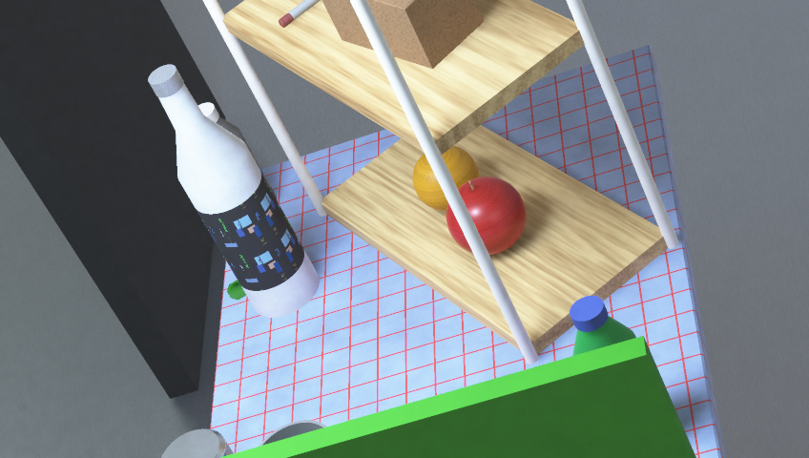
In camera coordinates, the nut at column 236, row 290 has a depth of 2.20 m.
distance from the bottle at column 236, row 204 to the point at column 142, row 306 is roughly 1.25 m
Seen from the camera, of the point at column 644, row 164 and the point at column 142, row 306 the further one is the point at column 142, row 306.
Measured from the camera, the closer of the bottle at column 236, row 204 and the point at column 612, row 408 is the point at column 612, row 408.
